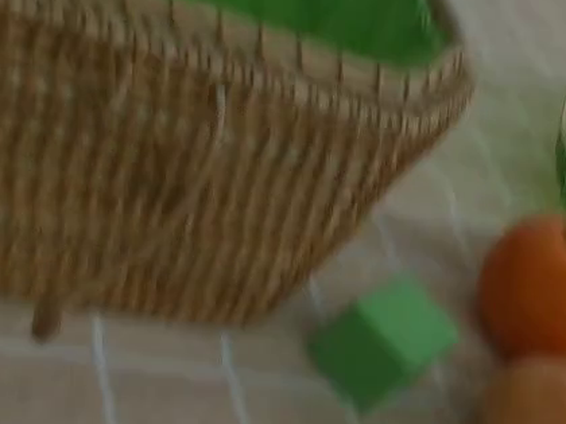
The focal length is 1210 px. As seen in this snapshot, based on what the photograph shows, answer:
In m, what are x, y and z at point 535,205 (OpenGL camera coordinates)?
(0.134, 0.004, -0.640)

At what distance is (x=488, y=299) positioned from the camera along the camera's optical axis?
1.721 feet

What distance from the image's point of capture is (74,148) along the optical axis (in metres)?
0.343

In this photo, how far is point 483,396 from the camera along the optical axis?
471mm

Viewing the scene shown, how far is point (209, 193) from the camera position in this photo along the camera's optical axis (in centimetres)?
36.5

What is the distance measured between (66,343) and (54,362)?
1.0 cm

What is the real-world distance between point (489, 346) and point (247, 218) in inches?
7.50

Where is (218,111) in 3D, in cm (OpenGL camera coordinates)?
(-1.8, 2.8, -34.3)

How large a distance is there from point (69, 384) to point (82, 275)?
40mm

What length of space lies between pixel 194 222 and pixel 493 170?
0.304 meters

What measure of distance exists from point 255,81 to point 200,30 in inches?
0.82

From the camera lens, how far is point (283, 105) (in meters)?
0.349

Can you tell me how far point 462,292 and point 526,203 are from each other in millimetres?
109

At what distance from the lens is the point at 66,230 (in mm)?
367

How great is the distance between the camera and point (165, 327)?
443 mm

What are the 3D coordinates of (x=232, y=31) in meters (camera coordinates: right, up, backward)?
(-0.014, 0.051, -0.347)

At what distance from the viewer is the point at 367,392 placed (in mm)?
444

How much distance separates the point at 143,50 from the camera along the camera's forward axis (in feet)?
1.078
